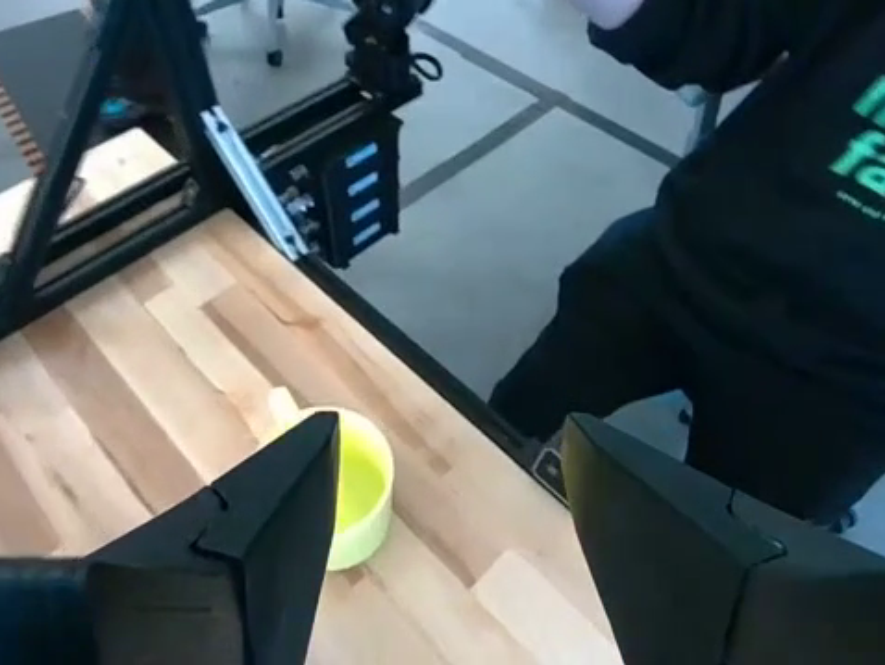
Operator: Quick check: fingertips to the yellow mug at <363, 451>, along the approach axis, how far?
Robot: 24.2 centimetres
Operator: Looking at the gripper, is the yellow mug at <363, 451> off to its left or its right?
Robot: left
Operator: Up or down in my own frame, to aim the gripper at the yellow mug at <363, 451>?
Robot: down
